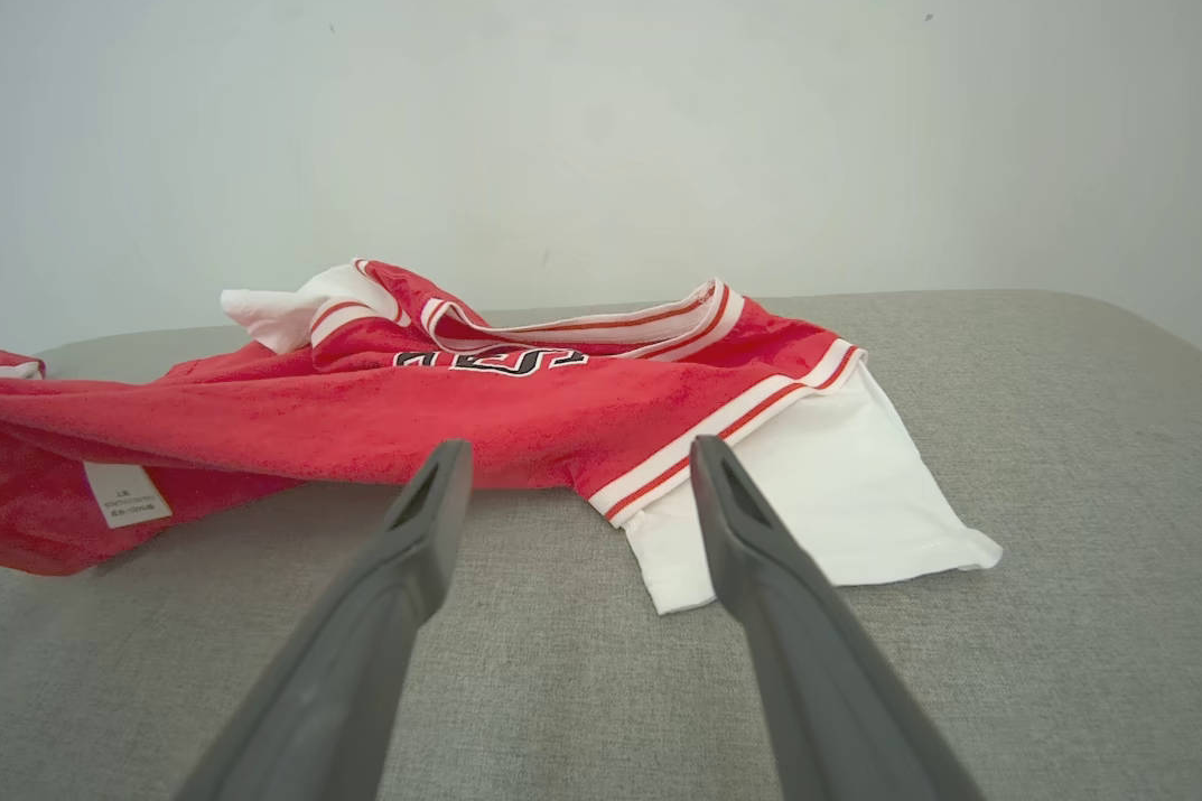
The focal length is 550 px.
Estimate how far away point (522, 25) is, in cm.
52.5
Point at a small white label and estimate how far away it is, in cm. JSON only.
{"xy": [129, 496], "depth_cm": 23.3}
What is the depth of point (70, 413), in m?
0.199
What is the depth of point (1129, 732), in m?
0.159
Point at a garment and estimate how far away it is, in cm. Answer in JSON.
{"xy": [378, 373], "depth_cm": 25.1}
